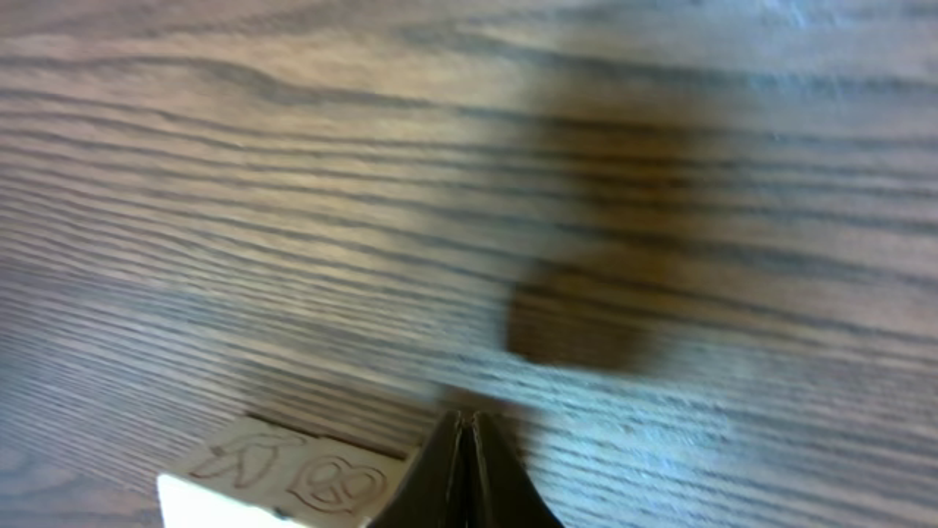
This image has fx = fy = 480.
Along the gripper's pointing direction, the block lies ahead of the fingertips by 16 millimeters.
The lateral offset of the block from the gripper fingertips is 48 millimeters left.
